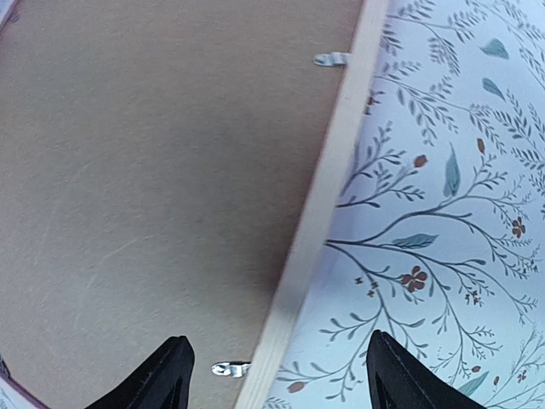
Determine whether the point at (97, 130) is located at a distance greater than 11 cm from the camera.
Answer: yes
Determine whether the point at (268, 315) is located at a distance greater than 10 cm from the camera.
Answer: yes
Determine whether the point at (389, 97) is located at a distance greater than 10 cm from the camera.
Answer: yes
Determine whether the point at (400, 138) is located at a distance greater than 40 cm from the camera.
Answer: no
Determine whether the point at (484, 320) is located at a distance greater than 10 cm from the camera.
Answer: yes
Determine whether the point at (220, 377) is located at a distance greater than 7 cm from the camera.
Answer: yes
